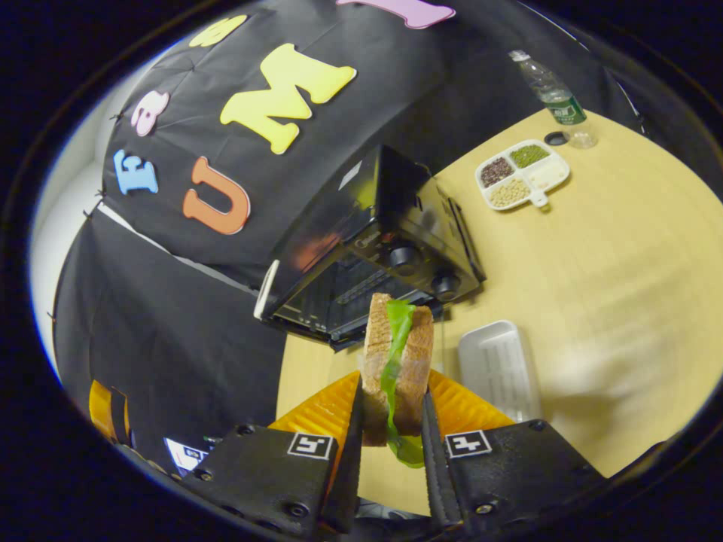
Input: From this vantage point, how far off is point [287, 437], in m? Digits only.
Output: 0.062
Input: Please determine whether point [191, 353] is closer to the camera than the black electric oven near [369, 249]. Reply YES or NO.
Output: NO
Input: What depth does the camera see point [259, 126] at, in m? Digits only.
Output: 0.488
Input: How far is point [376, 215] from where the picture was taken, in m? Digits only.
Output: 0.206
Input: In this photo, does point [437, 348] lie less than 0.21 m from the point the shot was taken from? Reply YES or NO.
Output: NO
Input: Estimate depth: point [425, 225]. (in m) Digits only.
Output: 0.243
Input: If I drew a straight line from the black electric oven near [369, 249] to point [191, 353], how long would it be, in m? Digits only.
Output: 1.219
